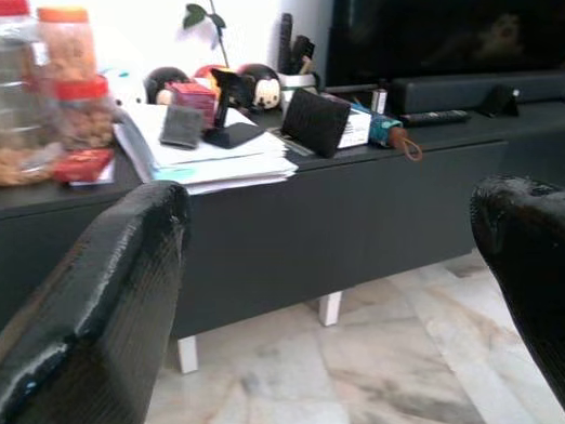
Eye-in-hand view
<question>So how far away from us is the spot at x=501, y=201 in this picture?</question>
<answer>8.7 cm.</answer>
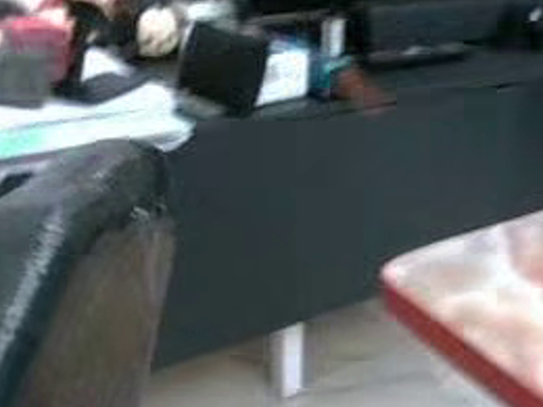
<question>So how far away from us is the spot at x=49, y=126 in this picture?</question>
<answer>92.6 cm.</answer>
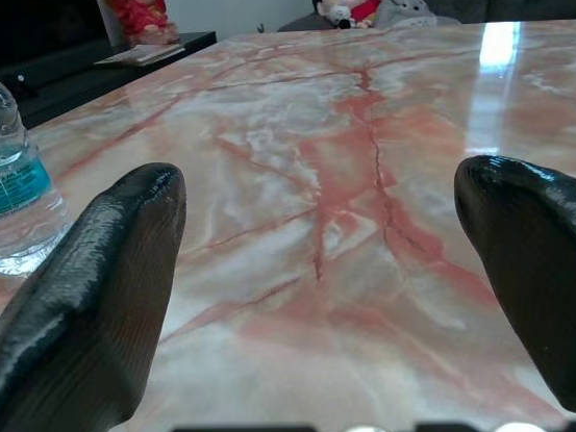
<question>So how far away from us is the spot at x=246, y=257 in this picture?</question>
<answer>23.5 cm.</answer>
